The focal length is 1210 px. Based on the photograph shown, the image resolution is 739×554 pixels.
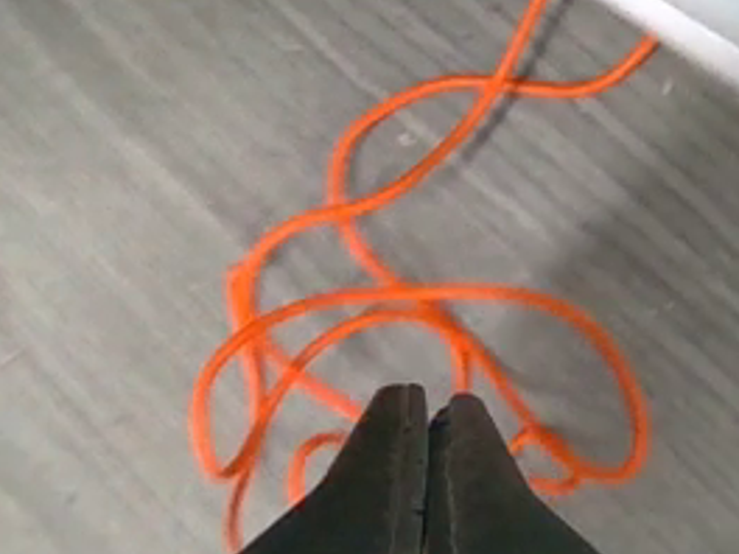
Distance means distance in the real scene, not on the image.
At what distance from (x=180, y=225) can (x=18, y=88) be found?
4.1 cm

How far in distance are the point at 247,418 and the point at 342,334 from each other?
2.3 cm

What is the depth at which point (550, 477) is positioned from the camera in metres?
0.194

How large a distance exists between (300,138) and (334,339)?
0.113ft

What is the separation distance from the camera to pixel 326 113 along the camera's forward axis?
205 millimetres

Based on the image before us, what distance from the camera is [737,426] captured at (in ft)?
0.606

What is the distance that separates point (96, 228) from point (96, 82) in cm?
2.6

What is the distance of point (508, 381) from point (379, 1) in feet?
0.218

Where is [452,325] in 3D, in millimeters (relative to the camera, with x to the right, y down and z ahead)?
(14, 8, 198)

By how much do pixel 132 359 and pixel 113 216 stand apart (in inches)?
1.00

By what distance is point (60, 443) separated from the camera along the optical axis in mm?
222

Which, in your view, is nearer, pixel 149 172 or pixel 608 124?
pixel 608 124

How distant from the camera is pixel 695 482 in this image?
0.187 m

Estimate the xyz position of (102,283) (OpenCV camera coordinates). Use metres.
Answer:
(-0.047, 0.001, 0.218)

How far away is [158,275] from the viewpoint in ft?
0.705

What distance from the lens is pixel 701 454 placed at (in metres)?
0.187

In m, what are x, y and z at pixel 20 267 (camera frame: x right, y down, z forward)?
(-0.063, -0.002, 0.223)

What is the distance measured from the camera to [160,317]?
0.706ft

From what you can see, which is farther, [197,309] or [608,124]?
[197,309]

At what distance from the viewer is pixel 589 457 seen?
0.192 m

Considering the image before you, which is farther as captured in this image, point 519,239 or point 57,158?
point 57,158
